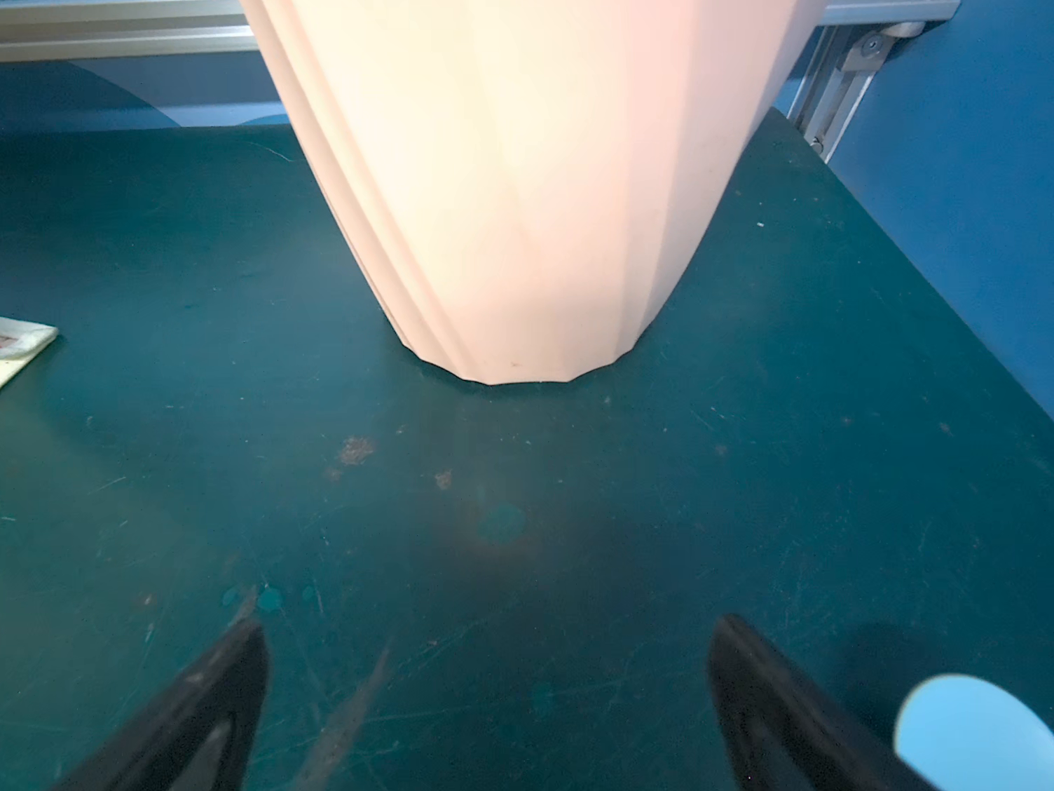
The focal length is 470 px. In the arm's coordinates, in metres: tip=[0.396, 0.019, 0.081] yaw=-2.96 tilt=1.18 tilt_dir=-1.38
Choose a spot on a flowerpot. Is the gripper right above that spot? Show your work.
Flowerpot: pixel (531, 204)
Going straight down, the gripper lands at: (483, 712)
Error right in the image ≈ 0.015 m
Error up in the image ≈ 0.104 m
Image right, in the arm's axes = (cos(yaw), sin(yaw)) = (cos(-2.96), sin(-2.96)) = (-0.984, -0.181)
Image up, in the arm's axes = (-sin(yaw), cos(yaw)) = (0.181, -0.984)
Move = error right · image right + error up · image up = 0.015 · (-0.984, -0.181) + 0.104 · (0.181, -0.984) = (0.004, -0.105) m
New position = tip + move = (0.396, 0.019) + (0.004, -0.105) = (0.400, -0.086) m
Distance to move = √(0.004² + (-0.105)²) = 0.105 m
Lined up (within 0.02 m)? 0.105 ≥ 0.02, so no
